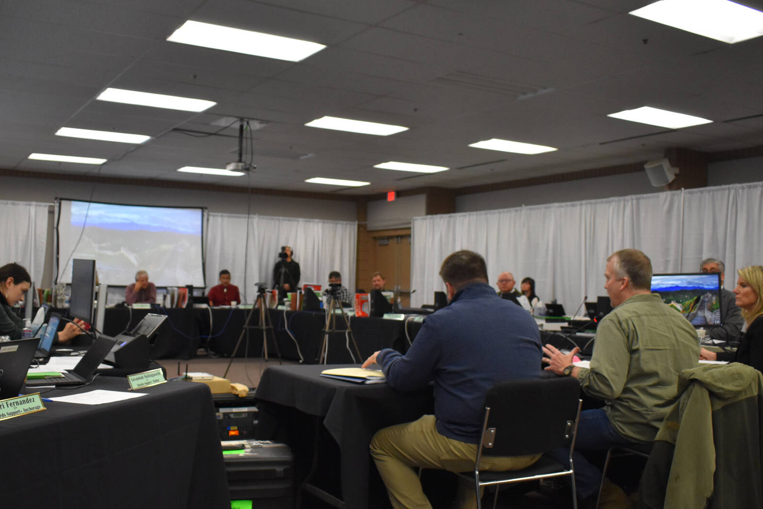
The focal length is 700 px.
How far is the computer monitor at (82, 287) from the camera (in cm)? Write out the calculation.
Endpoints: (85, 259), (81, 319)
True size ≈ 35.2 cm
Size in pixels = √((85 − 81)² + (319 − 259)²) = 60 px
Distance from the camera = focal length × true size ÷ size in pixels = 700 × 35.2 ÷ 60 = 410.7 cm
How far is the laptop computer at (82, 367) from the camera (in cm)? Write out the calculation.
Endpoints: (27, 385), (115, 339)
True size ≈ 38.8 cm
Size in pixels = √((115 − 27)² + (385 − 339)²) = 99 px
Distance from the camera = focal length × true size ÷ size in pixels = 700 × 38.8 ÷ 99 = 274.3 cm
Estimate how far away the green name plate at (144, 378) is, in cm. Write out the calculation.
Endpoints: (128, 383), (163, 375)
True size ≈ 13.3 cm
Size in pixels = √((163 − 128)² + (383 − 375)²) = 36 px
Distance from the camera = focal length × true size ÷ size in pixels = 700 × 13.3 ÷ 36 = 258.6 cm
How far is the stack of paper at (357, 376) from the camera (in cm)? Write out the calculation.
Endpoints: (320, 374), (385, 376)
True size ≈ 26.9 cm
Size in pixels = √((385 − 320)² + (376 − 374)²) = 65 px
Distance from the camera = focal length × true size ÷ size in pixels = 700 × 26.9 ÷ 65 = 289.7 cm
